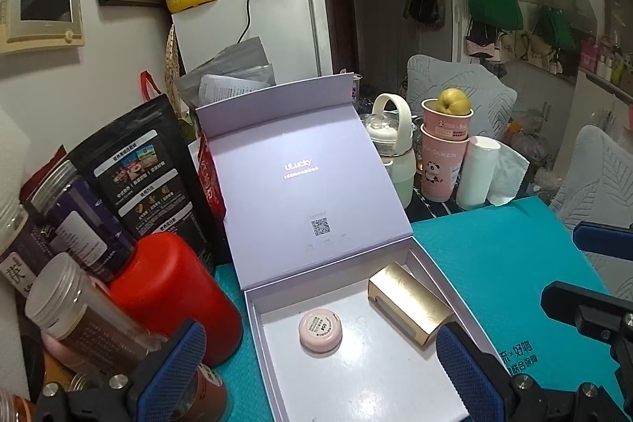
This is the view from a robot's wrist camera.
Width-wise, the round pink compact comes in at 1.9 in.
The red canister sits 8.5 in from the camera.
